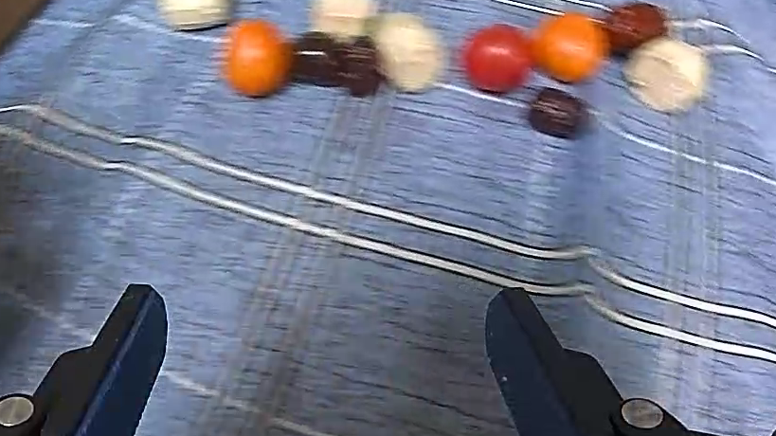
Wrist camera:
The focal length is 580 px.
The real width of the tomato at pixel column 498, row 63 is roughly 1 in.
